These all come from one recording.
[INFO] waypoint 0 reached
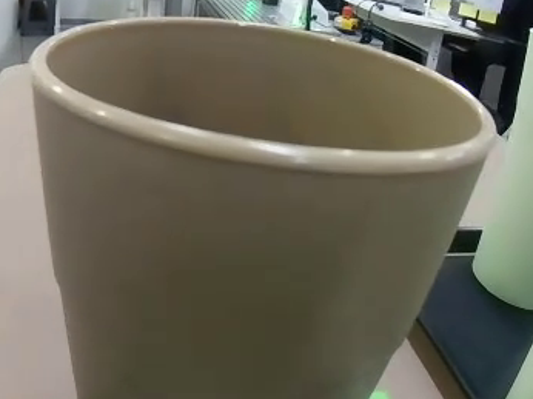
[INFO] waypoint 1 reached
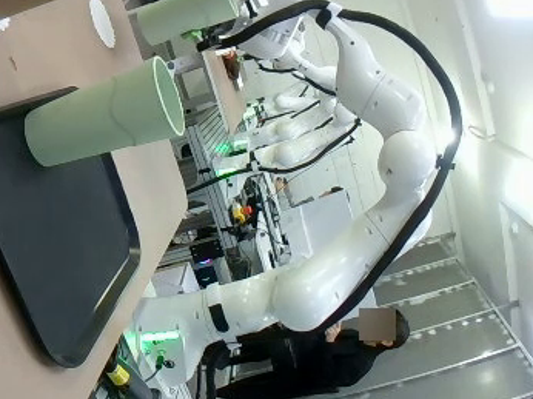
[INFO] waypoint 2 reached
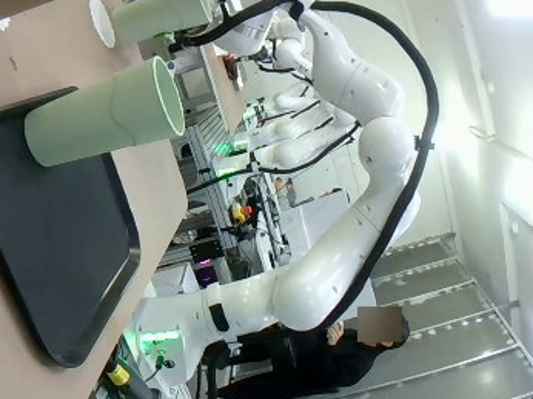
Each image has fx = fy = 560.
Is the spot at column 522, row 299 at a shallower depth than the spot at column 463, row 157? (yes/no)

Yes.

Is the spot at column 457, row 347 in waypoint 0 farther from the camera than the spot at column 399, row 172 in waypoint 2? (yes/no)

No.

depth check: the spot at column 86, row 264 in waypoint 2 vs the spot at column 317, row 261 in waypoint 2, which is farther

The spot at column 317, row 261 in waypoint 2.

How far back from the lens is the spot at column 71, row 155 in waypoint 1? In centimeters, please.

56.2 cm.

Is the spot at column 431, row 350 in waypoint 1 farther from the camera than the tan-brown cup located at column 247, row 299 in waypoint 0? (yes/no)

Yes.

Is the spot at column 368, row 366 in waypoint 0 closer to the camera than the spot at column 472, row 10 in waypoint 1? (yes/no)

Yes.

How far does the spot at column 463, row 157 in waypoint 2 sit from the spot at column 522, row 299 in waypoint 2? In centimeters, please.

143.3 cm.

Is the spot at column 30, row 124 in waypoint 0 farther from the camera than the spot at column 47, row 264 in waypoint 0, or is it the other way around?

The spot at column 30, row 124 in waypoint 0.

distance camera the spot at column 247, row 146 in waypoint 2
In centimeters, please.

290.7 cm.

